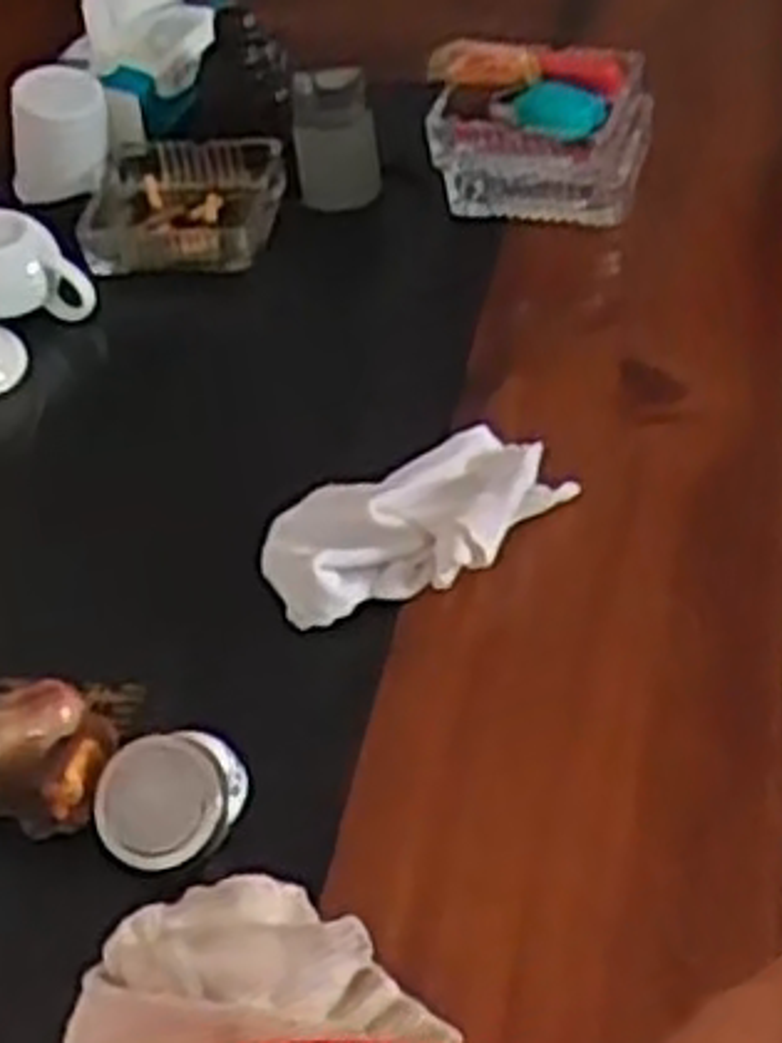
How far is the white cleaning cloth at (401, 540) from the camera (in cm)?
75.1
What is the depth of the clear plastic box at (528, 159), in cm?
98.4
